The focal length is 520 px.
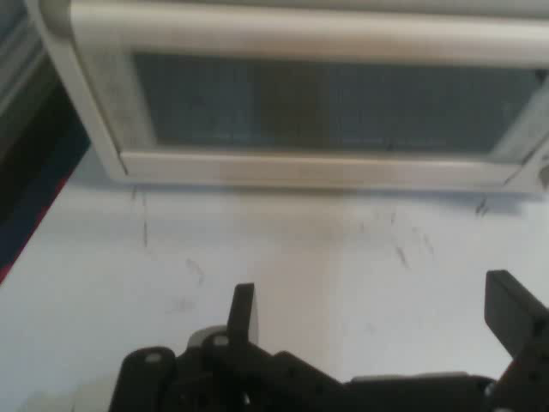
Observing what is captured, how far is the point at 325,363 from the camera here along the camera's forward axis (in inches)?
18.85

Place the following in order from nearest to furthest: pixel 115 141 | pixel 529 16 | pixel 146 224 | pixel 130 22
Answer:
pixel 130 22, pixel 529 16, pixel 115 141, pixel 146 224

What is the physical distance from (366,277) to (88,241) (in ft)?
0.921

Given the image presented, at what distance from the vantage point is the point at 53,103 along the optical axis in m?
0.566

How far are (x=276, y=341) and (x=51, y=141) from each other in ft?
1.064

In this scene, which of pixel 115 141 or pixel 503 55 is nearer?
pixel 503 55

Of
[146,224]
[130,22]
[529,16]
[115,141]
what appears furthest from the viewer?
[146,224]

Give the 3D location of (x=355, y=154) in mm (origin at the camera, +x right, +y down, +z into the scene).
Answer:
(77, -49, 496)

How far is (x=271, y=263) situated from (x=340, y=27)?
28.7cm

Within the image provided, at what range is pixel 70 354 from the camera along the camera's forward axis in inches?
18.59

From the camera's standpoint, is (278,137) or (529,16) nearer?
(529,16)

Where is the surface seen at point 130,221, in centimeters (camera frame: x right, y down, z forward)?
(-14.9, 1.7, 53.6)

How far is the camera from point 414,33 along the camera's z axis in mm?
287

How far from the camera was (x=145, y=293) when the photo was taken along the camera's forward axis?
50.1 centimetres

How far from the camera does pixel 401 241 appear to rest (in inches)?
21.26

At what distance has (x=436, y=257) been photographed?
53.4 centimetres

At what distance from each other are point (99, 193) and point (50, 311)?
0.422 feet

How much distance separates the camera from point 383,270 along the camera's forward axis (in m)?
0.523

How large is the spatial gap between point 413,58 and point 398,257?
0.274m

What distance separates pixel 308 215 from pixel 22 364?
0.991ft

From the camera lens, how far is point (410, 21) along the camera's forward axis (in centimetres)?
29.1

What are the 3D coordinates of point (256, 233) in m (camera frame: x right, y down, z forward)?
(-0.019, 0.030, 0.536)
